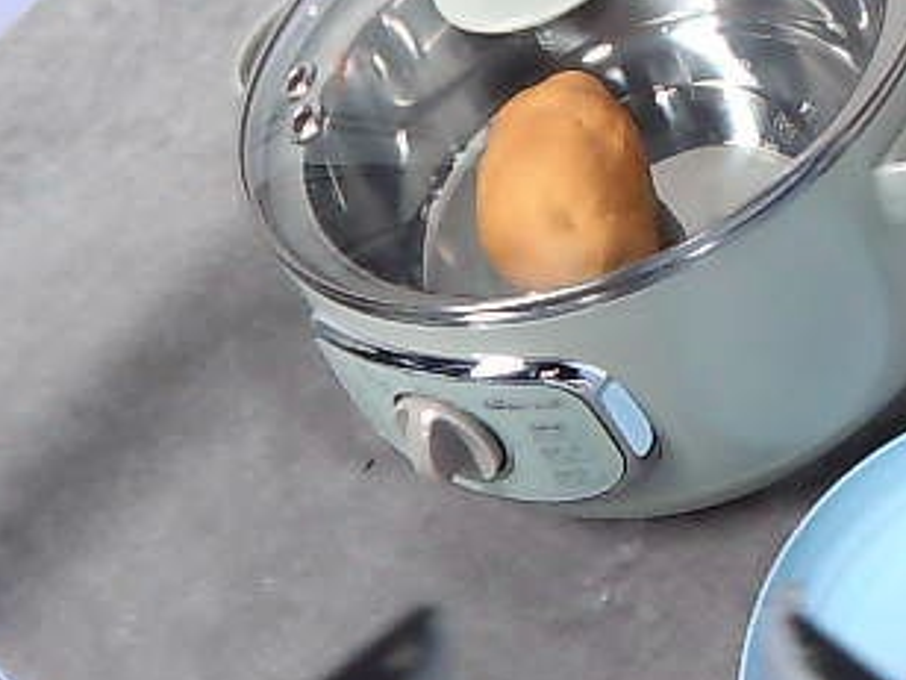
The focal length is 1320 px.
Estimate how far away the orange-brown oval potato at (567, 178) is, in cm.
45.5
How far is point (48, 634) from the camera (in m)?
0.551
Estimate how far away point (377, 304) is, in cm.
39.9
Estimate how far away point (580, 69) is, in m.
0.527
